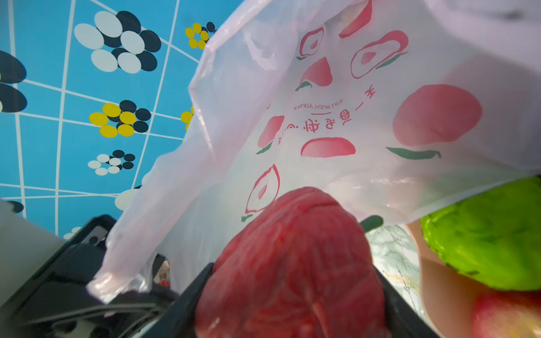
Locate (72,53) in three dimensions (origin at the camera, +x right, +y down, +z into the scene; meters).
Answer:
(-0.365, -0.176, 0.323)

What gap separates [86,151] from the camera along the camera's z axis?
405 millimetres

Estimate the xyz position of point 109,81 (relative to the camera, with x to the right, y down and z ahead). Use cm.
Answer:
(-34.3, -15.1, 36.7)

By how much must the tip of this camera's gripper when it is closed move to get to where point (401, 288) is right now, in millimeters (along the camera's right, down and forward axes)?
(134, 83, 122)

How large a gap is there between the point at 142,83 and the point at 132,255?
414 millimetres

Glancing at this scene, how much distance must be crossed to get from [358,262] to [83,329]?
0.604 ft

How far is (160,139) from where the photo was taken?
18.73 inches

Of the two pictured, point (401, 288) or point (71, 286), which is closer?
point (71, 286)

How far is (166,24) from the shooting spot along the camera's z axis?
1.212 ft

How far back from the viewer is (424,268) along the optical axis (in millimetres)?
158

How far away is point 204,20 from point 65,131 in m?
0.346

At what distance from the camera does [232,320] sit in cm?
5.9

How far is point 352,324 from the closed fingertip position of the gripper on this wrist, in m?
0.044

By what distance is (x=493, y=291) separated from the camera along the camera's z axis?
0.121m

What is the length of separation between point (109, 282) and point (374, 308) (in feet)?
0.441

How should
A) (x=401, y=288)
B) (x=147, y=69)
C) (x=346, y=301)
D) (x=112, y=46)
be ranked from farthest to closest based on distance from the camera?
(x=147, y=69) > (x=112, y=46) > (x=401, y=288) > (x=346, y=301)

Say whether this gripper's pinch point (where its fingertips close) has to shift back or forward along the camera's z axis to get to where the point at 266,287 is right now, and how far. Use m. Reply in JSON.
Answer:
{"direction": "back", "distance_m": 0.036}

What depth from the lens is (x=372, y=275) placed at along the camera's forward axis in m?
0.064

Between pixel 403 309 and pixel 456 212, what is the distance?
0.302ft

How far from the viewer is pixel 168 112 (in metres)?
0.452

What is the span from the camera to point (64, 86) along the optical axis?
339 mm

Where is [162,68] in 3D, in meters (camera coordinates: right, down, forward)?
(-0.263, -0.192, 0.401)

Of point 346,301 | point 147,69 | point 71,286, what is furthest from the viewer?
point 147,69

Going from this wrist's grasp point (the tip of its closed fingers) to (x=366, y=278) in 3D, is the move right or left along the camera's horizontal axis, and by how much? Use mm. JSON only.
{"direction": "right", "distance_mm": 27}

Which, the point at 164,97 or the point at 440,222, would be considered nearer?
the point at 440,222

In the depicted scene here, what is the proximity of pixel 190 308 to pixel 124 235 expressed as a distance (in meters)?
0.072

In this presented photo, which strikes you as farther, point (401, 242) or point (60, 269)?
point (401, 242)
